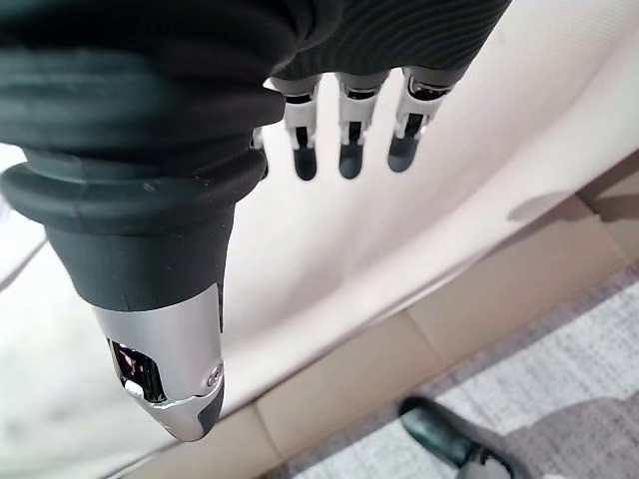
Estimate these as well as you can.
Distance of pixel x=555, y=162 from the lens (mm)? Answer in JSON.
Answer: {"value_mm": 261}
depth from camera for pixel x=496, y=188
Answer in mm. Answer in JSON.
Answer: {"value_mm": 273}
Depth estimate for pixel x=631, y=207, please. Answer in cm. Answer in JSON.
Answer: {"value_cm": 30.9}
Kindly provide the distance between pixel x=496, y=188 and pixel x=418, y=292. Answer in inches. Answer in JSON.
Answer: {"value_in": 4.8}
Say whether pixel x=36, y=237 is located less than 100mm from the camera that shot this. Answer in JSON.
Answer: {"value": false}
